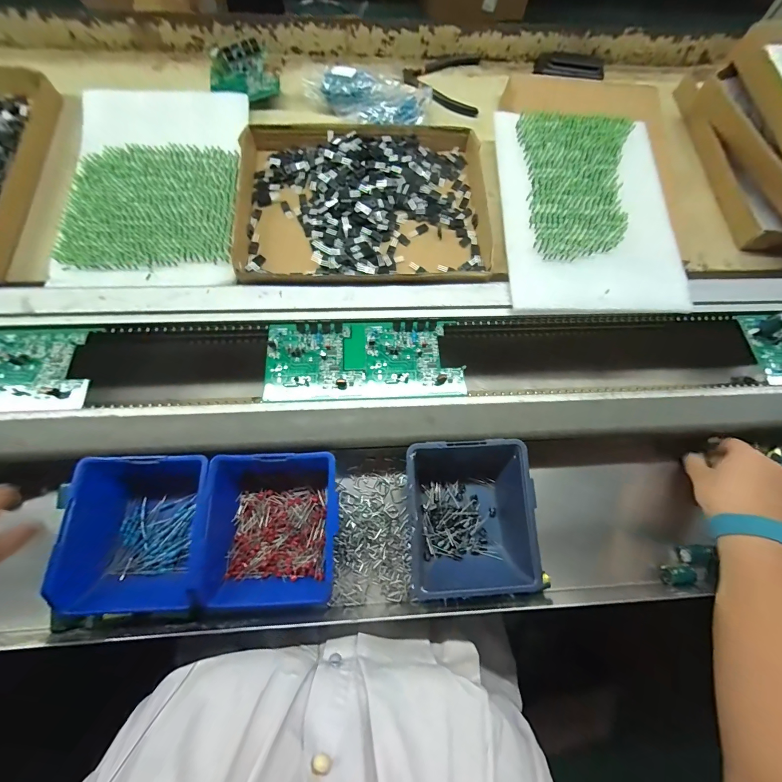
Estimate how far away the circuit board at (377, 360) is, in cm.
38.9
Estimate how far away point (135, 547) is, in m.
0.291
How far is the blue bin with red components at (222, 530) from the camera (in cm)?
33.8
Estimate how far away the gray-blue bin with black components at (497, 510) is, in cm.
34.6
